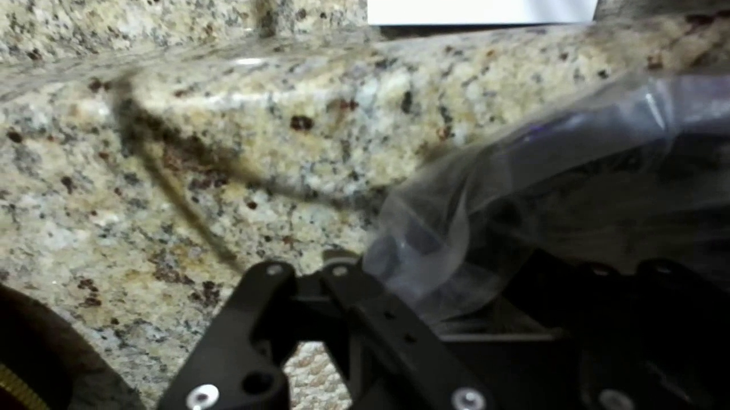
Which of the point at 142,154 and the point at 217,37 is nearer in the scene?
the point at 142,154

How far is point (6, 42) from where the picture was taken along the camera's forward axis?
236 millimetres

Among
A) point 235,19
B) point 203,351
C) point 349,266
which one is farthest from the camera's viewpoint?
point 235,19

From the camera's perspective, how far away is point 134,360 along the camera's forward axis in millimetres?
207

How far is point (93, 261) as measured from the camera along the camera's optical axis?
0.561 feet

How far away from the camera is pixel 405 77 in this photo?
13.3cm

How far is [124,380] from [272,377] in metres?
0.175

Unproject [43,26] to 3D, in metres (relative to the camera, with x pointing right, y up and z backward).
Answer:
(-0.179, 0.099, -0.232)

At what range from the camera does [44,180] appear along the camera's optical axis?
15.0 cm

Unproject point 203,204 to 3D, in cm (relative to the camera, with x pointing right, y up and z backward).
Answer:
(-6.1, 0.0, -15.6)

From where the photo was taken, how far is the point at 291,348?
0.382 feet

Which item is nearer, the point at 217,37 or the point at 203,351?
the point at 203,351

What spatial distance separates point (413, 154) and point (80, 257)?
0.140 m

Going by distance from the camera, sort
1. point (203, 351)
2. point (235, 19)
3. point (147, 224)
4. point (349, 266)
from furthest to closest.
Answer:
point (235, 19)
point (147, 224)
point (349, 266)
point (203, 351)

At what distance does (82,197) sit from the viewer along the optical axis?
6.06 inches

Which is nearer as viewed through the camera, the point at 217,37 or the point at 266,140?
the point at 266,140

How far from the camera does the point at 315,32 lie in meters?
0.237

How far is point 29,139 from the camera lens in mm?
141

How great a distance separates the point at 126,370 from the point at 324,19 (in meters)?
0.213

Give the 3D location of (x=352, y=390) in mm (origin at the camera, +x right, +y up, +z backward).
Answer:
(-4, -47, -106)

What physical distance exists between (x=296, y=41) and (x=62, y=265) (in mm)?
143

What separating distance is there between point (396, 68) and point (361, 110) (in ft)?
0.057

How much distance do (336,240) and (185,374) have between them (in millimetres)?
89
